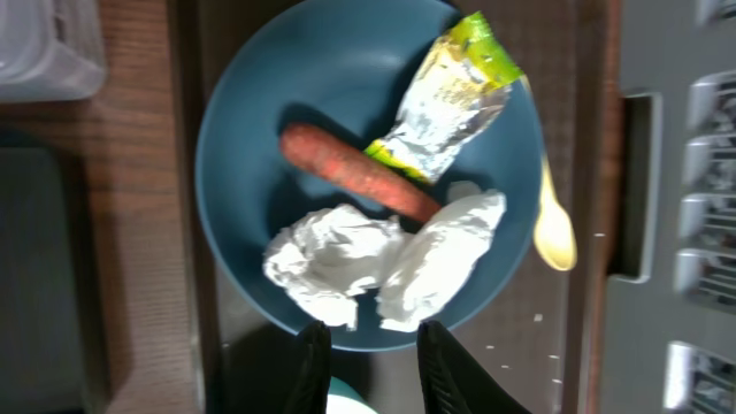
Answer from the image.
Question: Determine whether the yellow spoon at (556,246) is within 0.4 m of the end-effector fingertips.
Answer: yes

Question: Would the gripper still be short of the sausage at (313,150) after advancing 0.09 m in the direction it points?
Answer: yes

Question: Estimate the sideways and vertical offset of the sausage from the gripper's line of sight. Report lengths in meters.
Answer: 0.032 m left; 0.008 m up

